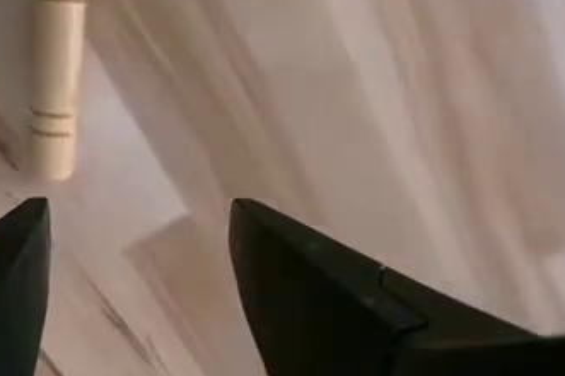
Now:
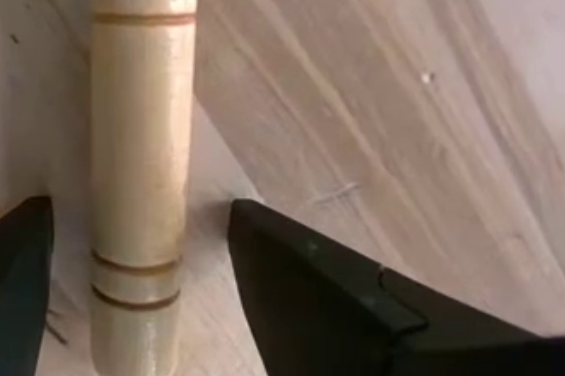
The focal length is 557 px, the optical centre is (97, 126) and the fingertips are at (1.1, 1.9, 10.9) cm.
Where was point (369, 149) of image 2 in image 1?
[171, 70]
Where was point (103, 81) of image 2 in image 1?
[40, 22]
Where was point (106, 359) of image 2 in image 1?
[32, 165]
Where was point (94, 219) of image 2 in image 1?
[33, 93]
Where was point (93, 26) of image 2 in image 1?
[37, 1]
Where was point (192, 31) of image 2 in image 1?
[83, 6]
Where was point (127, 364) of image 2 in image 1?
[44, 167]
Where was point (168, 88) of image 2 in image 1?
[68, 27]
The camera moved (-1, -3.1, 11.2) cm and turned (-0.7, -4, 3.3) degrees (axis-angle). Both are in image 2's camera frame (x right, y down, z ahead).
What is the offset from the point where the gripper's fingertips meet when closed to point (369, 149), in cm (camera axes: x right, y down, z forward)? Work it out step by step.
Match in image 1: (171, 70)
Lens distortion: small
Without the rotation = (171, 70) rotated by (0.7, 4, -3.3) degrees = (208, 57)
Disparity in x = 208 - 369 = -161 px
Pixels from centre = 208 - 97 = 111 px
Depth = (focal length * move right - pixels from centre * move ahead) / disparity = (557 * (-1) - 111 * 11.2) / (-161) = (-557 - 1243.2) / (-161) = -1800.2 / (-161) = 11.2 cm
Right of the camera = (x - centre x) * depth / focal length = (369 - 97) * 11.2 / 557 = 5.5 cm
Down from the camera = (y - centre y) * depth / focal length = (149 - 126) * 11.2 / 557 = 0.5 cm
Offset = (right, down, depth) - fingertips = (5.5, 0.5, 11.2) - (1.1, 1.9, 10.9) = (4.4, -1.4, 0.3) cm
If I closed now, would that point be between the fingertips? maybe
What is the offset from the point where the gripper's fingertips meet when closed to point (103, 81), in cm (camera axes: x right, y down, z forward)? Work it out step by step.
Match in image 1: (40, 22)
Lens distortion: small
Without the rotation = (40, 22) rotated by (0.7, 4, -3.3) degrees = (73, 18)
Disparity in y = 18 - 81 = -63 px
Pixels from centre = 18 - 126 = -108 px
Depth = (focal length * move down - pixels from centre * move ahead) / disparity = (557 * (-3.1) - (-108) * 11.2) / (-63) = (-1726.7 - (-1209.6)) / (-63) = -517.1 / (-63) = 8.2 cm
Right of the camera = (x - centre x) * depth / focal length = (103 - 97) * 8.2 / 557 = 0.1 cm
Down from the camera = (y - centre y) * depth / focal length = (81 - 126) * 8.2 / 557 = -0.7 cm
Offset = (right, down, depth) - fingertips = (0.1, -0.7, 8.2) - (1.1, 1.9, 10.9) = (-1.0, -2.6, -2.7) cm
If I closed now, would that point be between the fingertips? no
